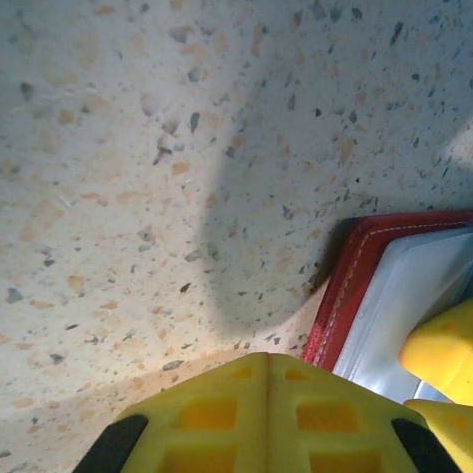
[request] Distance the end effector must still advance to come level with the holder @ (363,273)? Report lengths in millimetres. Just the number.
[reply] 18
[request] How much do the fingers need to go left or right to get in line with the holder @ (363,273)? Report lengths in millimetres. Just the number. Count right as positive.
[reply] 24
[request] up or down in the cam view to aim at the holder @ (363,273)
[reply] up
